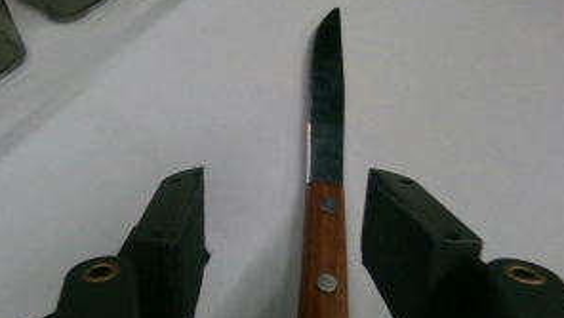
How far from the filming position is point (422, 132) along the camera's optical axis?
18.0 centimetres

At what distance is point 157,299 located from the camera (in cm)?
7.1

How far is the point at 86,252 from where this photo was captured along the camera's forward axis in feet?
0.421

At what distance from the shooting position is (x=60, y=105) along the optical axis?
0.161m

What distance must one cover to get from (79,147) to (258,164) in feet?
0.224

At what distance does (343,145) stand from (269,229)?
4.5 centimetres

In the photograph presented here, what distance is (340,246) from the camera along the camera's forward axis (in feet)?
0.404

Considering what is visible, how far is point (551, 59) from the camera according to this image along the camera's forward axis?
0.728 feet

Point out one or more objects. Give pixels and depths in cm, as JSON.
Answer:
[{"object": "knife", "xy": [326, 183], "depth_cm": 14.9}]

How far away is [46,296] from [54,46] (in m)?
0.114

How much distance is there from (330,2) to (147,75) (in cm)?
10.7

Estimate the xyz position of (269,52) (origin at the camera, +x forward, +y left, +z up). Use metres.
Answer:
(0.196, 0.006, 0.050)

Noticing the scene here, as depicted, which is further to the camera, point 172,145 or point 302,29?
point 302,29

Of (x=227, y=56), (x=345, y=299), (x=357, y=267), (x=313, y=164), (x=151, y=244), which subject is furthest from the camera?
(x=227, y=56)

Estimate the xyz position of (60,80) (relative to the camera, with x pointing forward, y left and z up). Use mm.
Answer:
(168, 93, 33)

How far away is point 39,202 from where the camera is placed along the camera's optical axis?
0.446 ft

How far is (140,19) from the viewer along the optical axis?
0.197 metres

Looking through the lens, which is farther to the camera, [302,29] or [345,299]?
[302,29]
